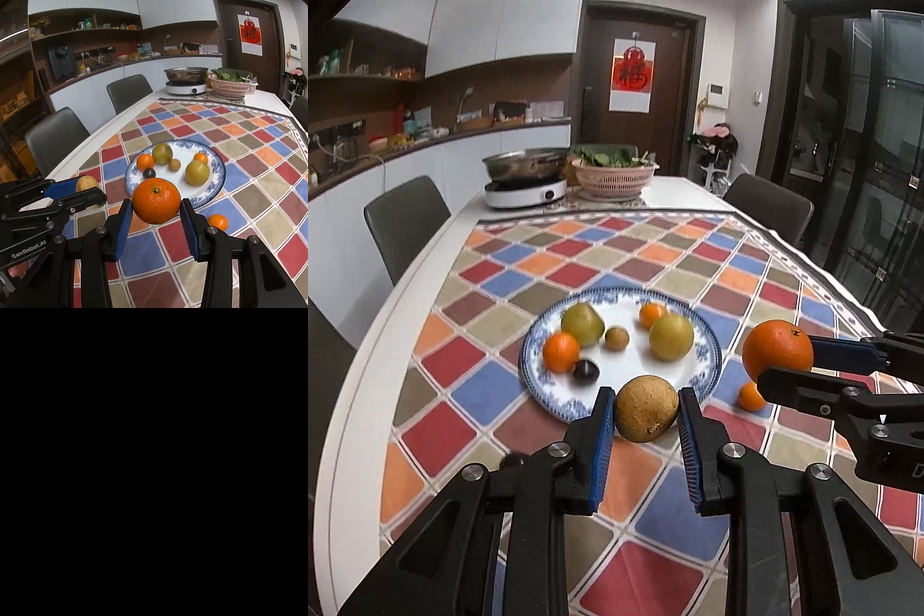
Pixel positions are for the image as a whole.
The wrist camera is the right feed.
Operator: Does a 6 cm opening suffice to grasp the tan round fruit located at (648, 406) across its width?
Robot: Yes
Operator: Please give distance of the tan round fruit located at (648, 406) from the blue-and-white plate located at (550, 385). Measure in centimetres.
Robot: About 19.1 cm
